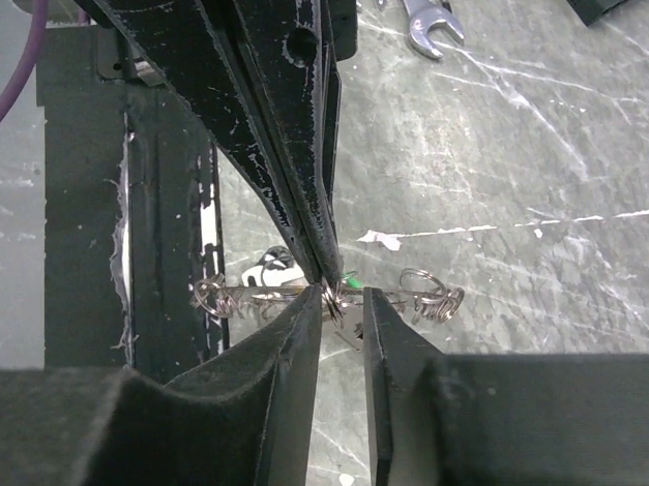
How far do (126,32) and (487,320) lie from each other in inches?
12.43

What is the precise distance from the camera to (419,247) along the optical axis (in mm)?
352

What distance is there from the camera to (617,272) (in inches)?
14.11

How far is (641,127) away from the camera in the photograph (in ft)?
1.274

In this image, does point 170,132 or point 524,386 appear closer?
point 524,386

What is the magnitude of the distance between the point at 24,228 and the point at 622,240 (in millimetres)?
469

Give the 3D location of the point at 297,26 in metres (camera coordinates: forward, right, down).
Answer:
(0.104, -0.006, -0.050)

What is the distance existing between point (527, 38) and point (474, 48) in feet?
0.179

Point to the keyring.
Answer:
[420,298]

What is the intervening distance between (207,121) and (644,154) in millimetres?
419

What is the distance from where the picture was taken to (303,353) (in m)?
0.121

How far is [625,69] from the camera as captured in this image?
40.0 centimetres

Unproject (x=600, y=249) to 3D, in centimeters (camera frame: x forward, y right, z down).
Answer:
(36.2, 23.5, 0.6)

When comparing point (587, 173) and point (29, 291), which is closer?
point (29, 291)

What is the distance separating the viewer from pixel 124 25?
98 mm

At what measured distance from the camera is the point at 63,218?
1.097ft

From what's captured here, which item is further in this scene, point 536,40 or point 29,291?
point 536,40

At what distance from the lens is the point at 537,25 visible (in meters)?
0.402
